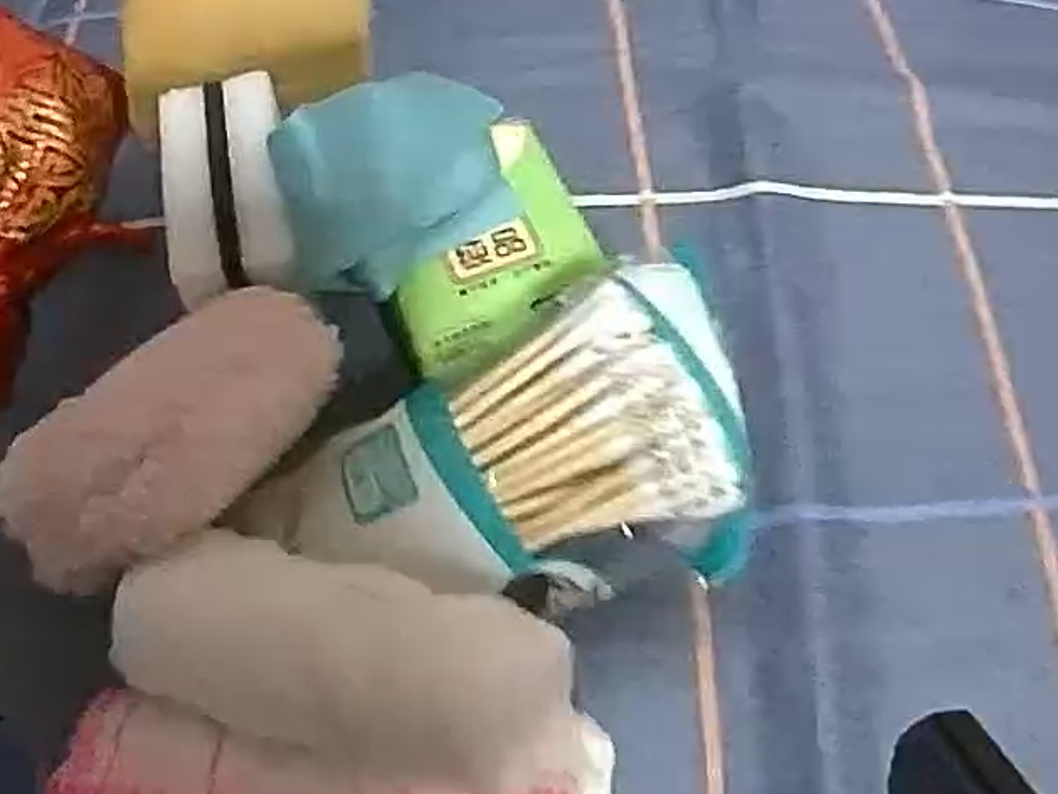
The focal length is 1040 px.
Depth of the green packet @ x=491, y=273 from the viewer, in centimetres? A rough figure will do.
About 23 cm.

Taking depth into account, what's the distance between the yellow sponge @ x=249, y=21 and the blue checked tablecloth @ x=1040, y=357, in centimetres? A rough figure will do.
About 22 cm.

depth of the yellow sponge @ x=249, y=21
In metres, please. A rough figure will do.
About 0.24 m.

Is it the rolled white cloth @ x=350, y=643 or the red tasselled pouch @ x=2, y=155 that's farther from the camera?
The red tasselled pouch.

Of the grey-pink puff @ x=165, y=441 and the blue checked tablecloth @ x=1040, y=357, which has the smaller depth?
The grey-pink puff.

